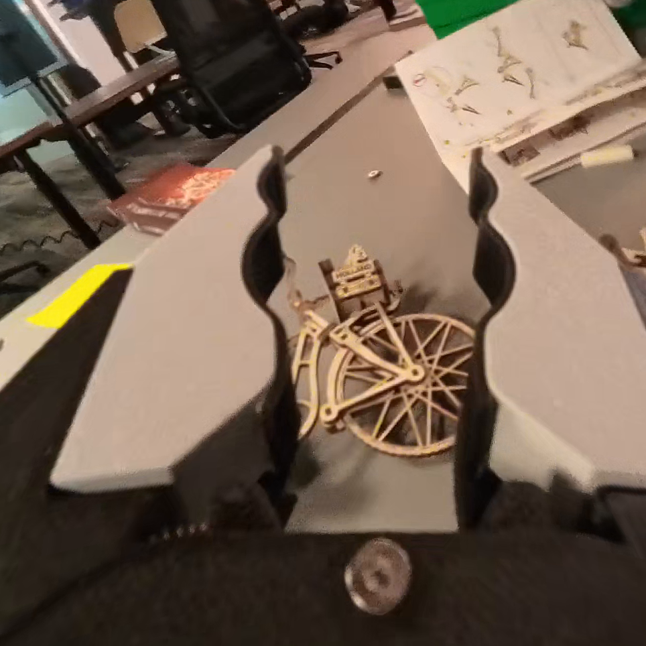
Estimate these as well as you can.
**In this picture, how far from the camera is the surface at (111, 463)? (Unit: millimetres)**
71 millimetres

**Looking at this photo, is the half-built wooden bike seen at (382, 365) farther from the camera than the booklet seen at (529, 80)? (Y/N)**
N

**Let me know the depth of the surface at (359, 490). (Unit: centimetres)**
22.2 centimetres

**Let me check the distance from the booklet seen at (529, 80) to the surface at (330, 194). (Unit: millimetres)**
178 millimetres

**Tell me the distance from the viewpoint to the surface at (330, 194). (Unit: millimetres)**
428 millimetres

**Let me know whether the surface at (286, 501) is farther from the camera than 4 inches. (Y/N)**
Y

